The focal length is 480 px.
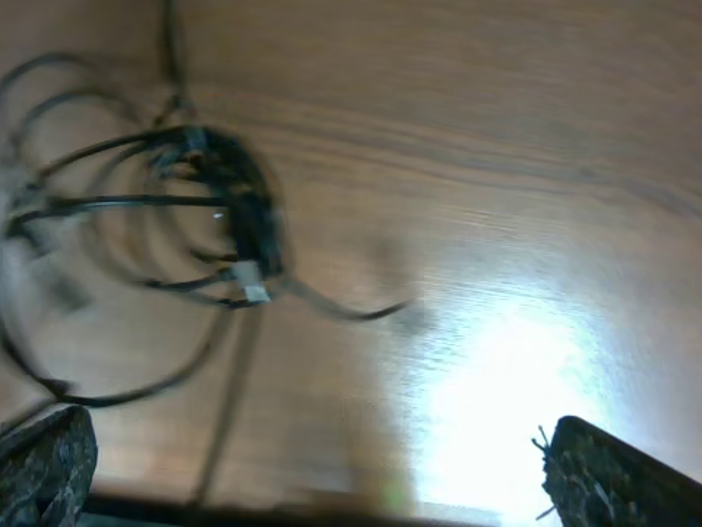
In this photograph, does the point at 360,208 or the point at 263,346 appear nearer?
the point at 360,208

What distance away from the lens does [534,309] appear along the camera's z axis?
0.34m

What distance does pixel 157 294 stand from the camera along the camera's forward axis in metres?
0.34

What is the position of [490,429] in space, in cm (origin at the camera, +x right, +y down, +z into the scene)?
(11.0, 13.2, 38.2)

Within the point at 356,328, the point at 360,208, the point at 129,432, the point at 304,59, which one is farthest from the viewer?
the point at 129,432

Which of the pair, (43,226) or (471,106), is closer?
(471,106)

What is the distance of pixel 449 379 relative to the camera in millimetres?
365

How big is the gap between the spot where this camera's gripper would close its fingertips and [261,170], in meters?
0.24

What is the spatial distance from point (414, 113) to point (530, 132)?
73mm

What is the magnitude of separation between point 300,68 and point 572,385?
0.987 feet

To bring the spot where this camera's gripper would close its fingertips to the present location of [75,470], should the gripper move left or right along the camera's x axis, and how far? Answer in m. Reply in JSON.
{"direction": "left", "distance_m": 0.046}

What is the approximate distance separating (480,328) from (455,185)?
4.26 inches

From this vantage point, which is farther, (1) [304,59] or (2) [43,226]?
(2) [43,226]

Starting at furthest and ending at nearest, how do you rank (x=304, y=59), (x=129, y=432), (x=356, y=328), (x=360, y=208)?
1. (x=129, y=432)
2. (x=356, y=328)
3. (x=360, y=208)
4. (x=304, y=59)

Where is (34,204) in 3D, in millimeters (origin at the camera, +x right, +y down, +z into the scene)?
(-220, -41, 315)

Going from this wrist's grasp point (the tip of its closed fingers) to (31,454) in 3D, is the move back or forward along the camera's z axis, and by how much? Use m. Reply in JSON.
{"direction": "back", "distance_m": 0.023}

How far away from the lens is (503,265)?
1.091 feet

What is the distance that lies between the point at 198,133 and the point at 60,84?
0.09 m

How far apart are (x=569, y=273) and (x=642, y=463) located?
0.28 meters

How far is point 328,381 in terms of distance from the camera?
366 mm

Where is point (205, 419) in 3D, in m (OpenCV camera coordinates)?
(-0.119, 0.127, 0.379)

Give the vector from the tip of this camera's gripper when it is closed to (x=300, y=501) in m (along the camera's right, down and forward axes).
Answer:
(-0.039, 0.172, 0.316)

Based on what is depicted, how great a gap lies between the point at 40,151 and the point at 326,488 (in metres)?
0.34

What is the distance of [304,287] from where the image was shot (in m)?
0.34

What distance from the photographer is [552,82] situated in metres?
0.29

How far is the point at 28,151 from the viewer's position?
303 mm

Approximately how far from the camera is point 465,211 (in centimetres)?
31.9
